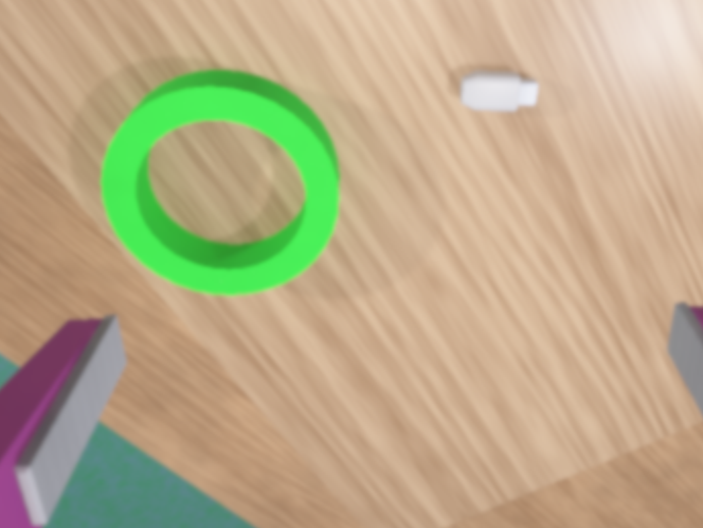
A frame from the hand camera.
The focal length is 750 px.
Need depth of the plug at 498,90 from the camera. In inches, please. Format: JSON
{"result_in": 12.8}
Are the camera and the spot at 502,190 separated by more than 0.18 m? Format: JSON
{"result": true}
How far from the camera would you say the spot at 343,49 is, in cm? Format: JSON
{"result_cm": 32.8}
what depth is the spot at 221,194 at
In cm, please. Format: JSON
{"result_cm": 36.7}
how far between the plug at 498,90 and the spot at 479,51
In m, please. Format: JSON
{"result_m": 0.020}
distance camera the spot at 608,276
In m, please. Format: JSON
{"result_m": 0.392}
